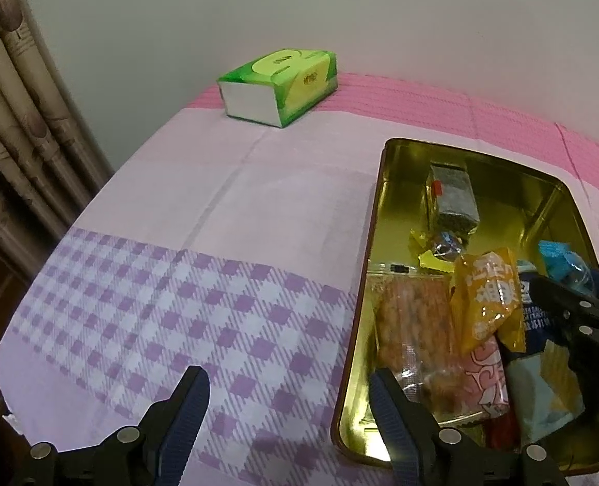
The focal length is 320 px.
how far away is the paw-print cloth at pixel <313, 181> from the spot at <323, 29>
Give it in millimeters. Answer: not in this picture
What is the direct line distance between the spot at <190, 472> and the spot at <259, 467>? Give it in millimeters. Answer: 44
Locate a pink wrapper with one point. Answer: <487, 378>
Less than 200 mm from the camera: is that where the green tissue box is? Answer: no
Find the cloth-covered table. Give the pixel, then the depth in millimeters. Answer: <193, 228>, 272 mm
